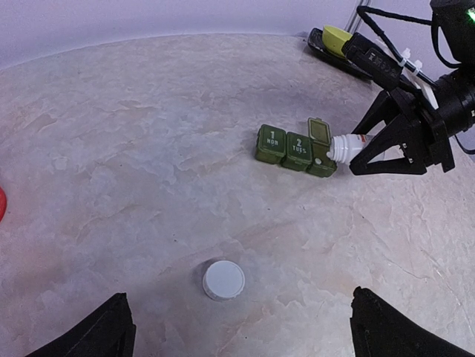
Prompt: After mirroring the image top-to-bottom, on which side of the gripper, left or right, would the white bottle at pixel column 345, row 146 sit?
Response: Right

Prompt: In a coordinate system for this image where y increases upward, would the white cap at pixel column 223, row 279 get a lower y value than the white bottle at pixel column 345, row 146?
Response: Yes

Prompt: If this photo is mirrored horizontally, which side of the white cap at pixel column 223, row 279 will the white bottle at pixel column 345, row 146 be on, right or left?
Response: Left

